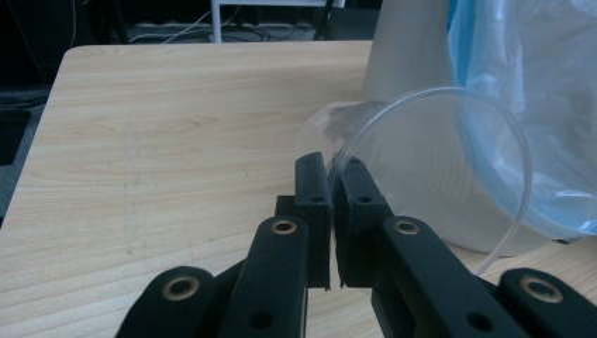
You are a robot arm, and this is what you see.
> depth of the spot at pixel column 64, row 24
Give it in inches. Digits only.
45.1
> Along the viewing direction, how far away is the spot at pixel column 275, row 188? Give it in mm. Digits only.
268
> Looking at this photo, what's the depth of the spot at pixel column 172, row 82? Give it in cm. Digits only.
37.1
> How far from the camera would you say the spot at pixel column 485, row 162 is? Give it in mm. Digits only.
163
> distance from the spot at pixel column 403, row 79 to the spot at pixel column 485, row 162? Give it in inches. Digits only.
2.7
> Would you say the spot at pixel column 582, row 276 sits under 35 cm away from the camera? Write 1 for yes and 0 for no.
1
